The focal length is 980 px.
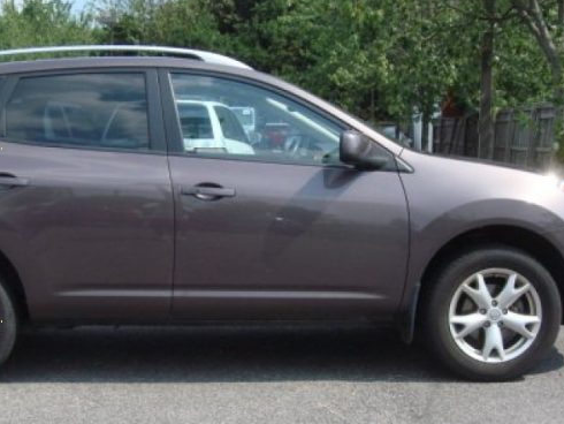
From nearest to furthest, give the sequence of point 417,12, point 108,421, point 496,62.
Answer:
1. point 108,421
2. point 417,12
3. point 496,62

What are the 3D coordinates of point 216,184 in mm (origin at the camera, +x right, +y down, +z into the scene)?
(-361, -150, 5444)

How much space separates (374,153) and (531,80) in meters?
13.0

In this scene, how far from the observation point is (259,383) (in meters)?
5.64

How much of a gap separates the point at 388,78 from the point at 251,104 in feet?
36.7

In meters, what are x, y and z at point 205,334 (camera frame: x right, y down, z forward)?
(-0.54, 0.86, 6.87)

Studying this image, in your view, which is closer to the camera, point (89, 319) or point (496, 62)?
point (89, 319)

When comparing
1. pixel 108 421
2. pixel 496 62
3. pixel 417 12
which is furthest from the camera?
pixel 496 62

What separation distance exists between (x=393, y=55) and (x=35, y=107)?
35.3 feet

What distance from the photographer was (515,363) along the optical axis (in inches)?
222

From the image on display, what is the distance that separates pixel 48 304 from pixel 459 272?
233 centimetres

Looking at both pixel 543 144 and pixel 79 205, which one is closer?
pixel 79 205

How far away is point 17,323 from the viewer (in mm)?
5591

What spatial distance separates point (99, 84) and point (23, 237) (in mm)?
1005

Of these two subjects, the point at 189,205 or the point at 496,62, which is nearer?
the point at 189,205

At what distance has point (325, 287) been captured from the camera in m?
5.55

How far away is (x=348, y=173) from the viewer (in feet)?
18.3

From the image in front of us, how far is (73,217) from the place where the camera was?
537cm

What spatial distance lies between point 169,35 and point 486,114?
2818 centimetres

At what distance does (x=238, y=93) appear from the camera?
225 inches

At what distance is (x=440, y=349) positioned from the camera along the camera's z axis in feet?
18.5

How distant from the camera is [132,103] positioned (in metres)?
5.65

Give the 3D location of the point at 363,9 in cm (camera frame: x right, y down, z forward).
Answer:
(102, -256, 1268)
